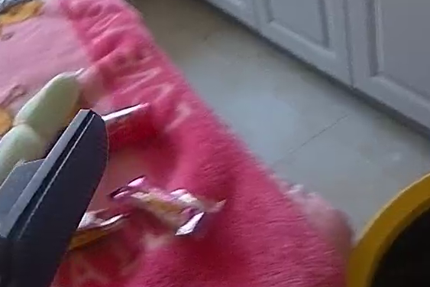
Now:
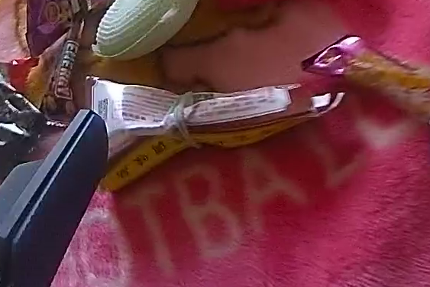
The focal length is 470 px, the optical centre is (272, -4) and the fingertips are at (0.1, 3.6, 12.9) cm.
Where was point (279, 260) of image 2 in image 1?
out of view
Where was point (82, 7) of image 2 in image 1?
out of view
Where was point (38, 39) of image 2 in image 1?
out of view
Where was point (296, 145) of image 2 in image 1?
[104, 248]
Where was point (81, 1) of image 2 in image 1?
out of view
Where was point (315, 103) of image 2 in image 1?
[110, 222]
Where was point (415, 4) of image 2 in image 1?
[192, 151]
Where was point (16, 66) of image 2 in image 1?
out of view
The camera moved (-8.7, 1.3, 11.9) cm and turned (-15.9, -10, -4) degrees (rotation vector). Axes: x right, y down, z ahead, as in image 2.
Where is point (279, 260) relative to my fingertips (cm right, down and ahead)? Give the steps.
Same point in image 1: out of view, so can't triangulate
Depth ≈ 17.9 cm
Right of the camera ≈ 0.3 cm
Down from the camera ≈ 11.3 cm
From the fingertips = (right, down, depth) - fingertips = (0.3, 11.3, 17.9) - (0.1, 3.6, 12.9) = (0.2, 7.7, 5.0) cm
Is that point where the fingertips would close? no
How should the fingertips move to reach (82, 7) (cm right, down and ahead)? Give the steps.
Same point in image 1: out of view, so can't triangulate
Depth ≈ 32.1 cm
Right of the camera ≈ -13.8 cm
Down from the camera ≈ 0.8 cm
From the fingertips = (right, down, depth) - fingertips = (-13.8, 0.8, 32.1) - (0.1, 3.6, 12.9) = (-13.9, -2.8, 19.2) cm
Is that point where the fingertips would close? no
